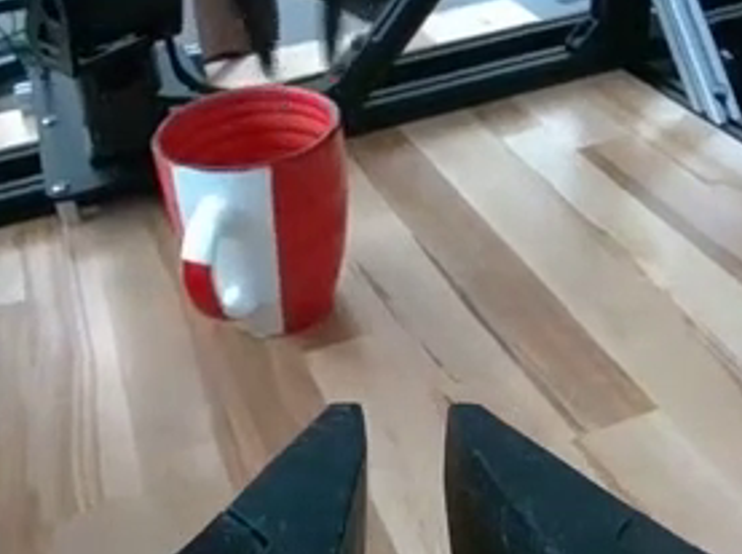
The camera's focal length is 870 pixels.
Would the red mug at 285,177 go between two walls 4 cm apart? (Y/N)
N
Find the depth of the red mug at 285,177. Report lengths in cm.
38.1
What's the biggest dimension of the red mug at 285,177? Report lengths in cm.
12.2
